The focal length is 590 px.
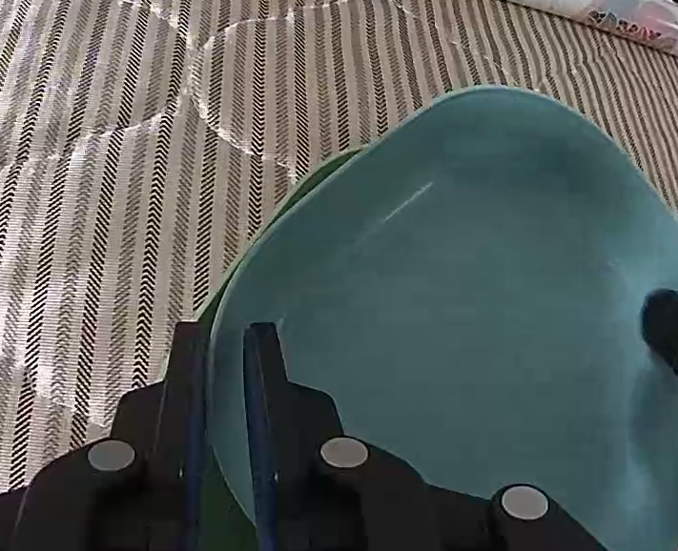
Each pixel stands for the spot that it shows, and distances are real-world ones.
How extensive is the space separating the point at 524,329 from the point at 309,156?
0.309 ft

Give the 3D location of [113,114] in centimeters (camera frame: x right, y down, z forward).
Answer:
(-7.6, -5.4, 18.2)

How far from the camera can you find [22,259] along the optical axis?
0.515 ft

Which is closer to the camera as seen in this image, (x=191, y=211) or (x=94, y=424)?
(x=94, y=424)

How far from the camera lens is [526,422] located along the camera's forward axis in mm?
161

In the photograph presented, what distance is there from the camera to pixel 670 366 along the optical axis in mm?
157

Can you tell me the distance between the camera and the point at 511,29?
26.6 centimetres

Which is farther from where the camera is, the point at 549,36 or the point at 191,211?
the point at 549,36

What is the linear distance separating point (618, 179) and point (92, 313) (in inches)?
6.37

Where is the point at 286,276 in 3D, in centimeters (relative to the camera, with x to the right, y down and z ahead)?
(-1.2, 0.0, 13.5)

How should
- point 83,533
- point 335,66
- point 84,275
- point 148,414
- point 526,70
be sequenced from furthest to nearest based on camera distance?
point 526,70
point 335,66
point 84,275
point 148,414
point 83,533

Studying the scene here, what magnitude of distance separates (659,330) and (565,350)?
0.032 metres

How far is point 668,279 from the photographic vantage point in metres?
0.166

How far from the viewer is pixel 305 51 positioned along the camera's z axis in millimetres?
217

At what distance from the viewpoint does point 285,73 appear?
21.1 centimetres

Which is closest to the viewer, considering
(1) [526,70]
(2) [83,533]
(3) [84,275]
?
(2) [83,533]

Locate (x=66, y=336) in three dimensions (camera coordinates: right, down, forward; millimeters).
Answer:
(-77, 19, 155)

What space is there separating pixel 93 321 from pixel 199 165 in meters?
0.063

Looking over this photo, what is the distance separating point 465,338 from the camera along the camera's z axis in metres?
0.160

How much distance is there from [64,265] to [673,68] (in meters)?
0.357

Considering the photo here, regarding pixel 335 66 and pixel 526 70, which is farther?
pixel 526 70

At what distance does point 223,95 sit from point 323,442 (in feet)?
0.484

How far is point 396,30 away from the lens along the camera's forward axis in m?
0.238
